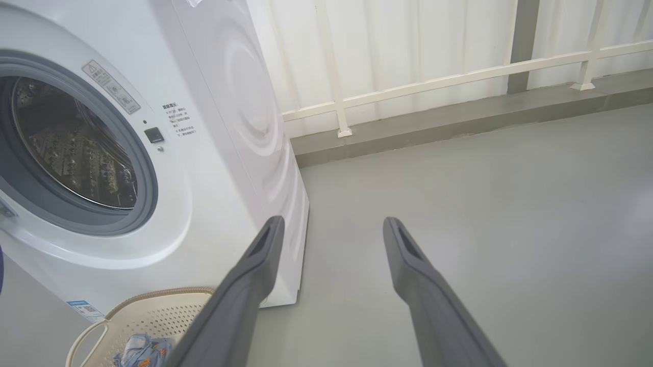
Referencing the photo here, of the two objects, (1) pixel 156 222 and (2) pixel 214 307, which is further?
(1) pixel 156 222

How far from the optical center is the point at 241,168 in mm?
444

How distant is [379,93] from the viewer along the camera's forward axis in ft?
4.04

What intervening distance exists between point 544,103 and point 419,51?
0.61 meters

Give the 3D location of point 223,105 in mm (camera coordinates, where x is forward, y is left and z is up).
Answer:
(419, 168, 162)

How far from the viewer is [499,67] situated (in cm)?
113.6

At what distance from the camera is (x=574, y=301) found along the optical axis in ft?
1.57

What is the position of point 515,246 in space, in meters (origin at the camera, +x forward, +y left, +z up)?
(0.620, -0.482, -0.113)

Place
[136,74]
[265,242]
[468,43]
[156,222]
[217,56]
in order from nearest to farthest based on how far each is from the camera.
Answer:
[265,242] < [136,74] < [217,56] < [156,222] < [468,43]

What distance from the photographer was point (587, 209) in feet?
2.14

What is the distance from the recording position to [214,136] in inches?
14.83

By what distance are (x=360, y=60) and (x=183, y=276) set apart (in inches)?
45.44

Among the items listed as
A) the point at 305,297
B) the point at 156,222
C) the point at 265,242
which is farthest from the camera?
the point at 305,297

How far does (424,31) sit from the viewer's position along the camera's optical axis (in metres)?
1.09

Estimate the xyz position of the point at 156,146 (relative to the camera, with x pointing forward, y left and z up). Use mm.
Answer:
(399, 269, 90)

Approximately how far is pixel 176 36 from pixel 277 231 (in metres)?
0.36

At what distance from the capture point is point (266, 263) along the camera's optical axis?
0.270 ft

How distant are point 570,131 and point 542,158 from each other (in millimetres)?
258

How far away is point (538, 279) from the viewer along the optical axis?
0.54m

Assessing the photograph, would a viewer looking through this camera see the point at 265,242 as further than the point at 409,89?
No

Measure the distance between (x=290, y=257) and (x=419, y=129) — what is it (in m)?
0.89

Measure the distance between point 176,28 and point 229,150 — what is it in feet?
0.57

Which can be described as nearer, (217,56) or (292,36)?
(217,56)
